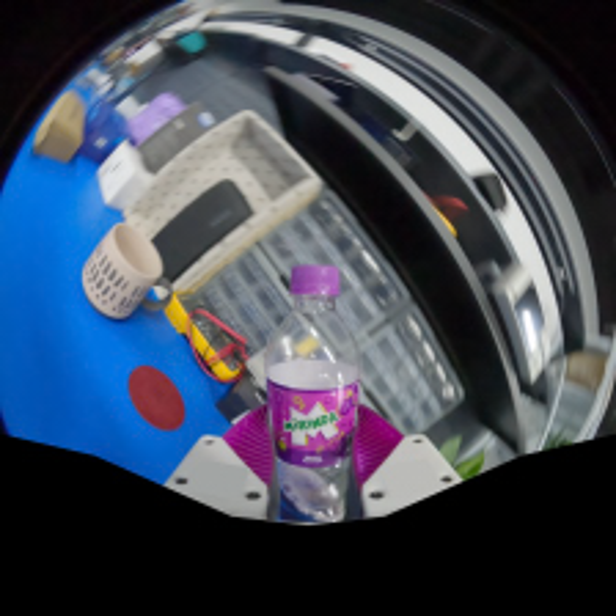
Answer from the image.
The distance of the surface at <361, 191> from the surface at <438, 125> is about 49.4 cm.
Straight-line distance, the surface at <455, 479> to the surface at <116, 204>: 60.7 cm.
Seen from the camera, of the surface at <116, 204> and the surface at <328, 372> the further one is the surface at <116, 204>.
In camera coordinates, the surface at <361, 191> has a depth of 48.8 cm.
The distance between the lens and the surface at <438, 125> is 54.2 cm.
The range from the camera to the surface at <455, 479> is 5.6 cm.
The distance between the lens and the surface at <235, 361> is 40.9 cm.
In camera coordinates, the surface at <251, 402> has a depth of 34.5 cm.
